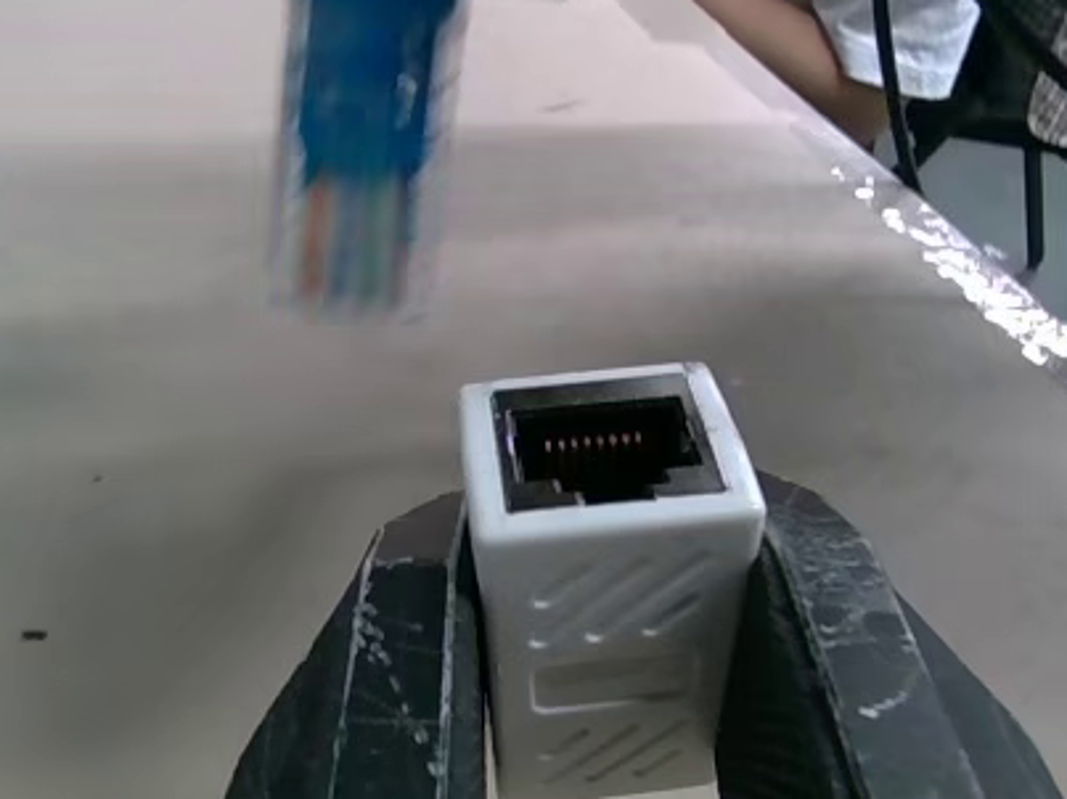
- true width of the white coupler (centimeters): 2.0
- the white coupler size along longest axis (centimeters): 3.7
